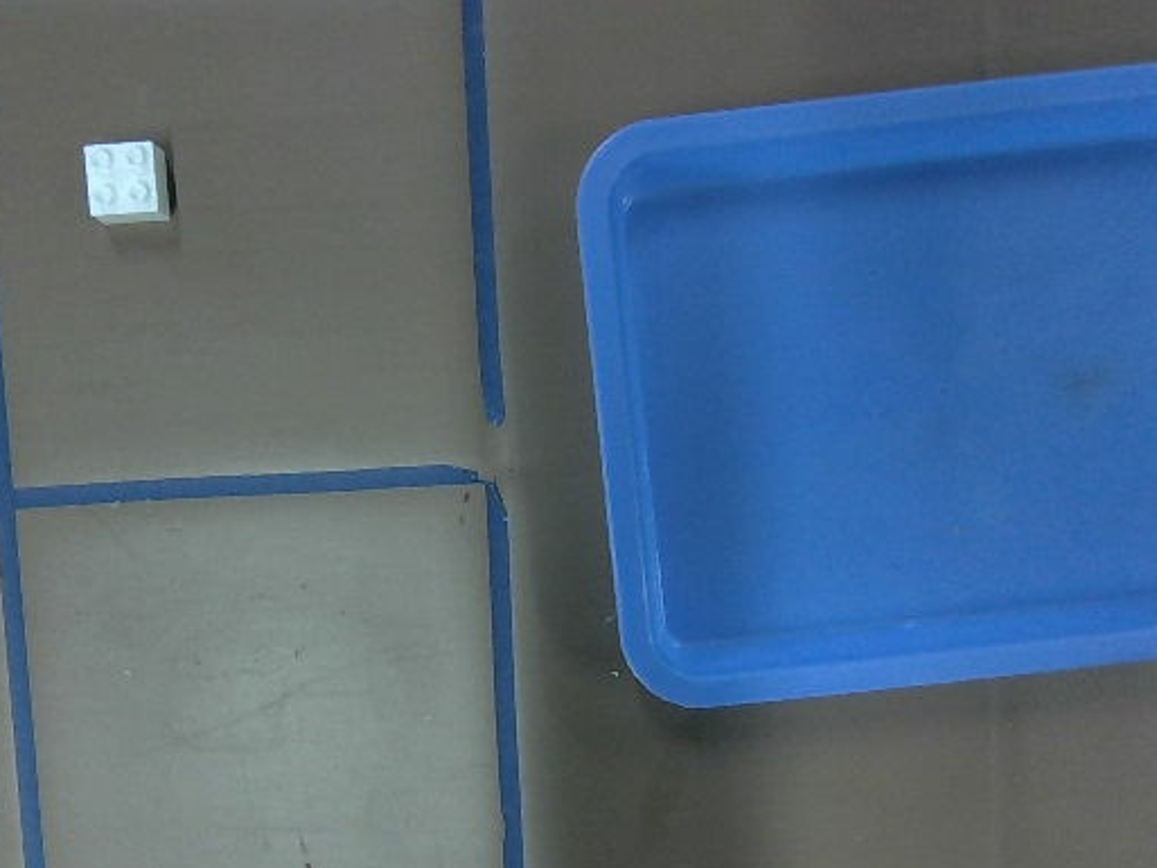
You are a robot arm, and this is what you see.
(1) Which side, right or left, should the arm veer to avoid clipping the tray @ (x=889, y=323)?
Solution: left
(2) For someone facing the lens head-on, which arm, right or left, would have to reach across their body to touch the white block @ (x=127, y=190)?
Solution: left
